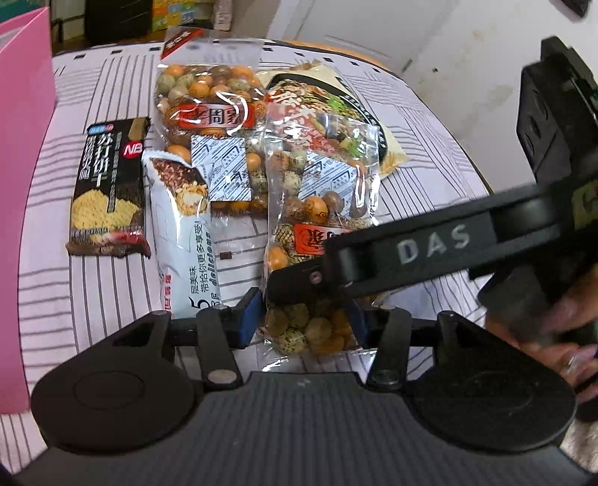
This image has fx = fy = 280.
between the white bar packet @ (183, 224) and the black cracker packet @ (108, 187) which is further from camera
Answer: black cracker packet
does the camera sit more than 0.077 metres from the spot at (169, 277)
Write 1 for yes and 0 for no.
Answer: 1
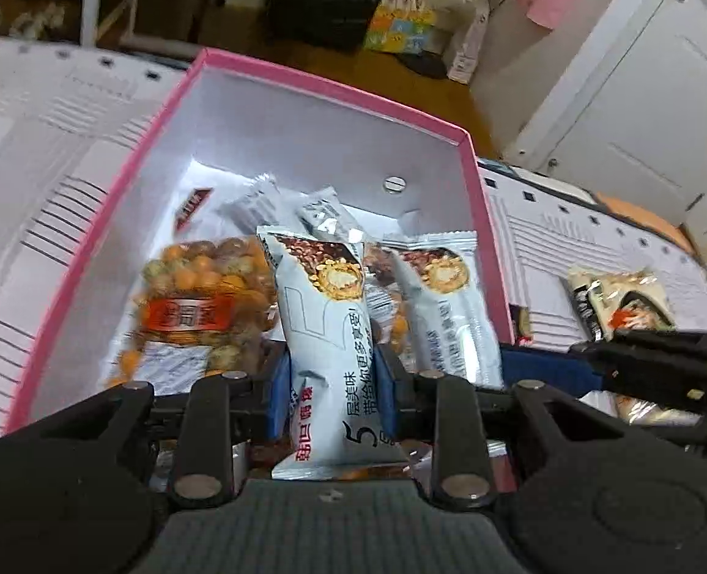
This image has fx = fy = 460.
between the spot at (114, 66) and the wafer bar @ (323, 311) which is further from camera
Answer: spot at (114, 66)
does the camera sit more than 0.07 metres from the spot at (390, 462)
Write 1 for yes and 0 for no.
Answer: 1
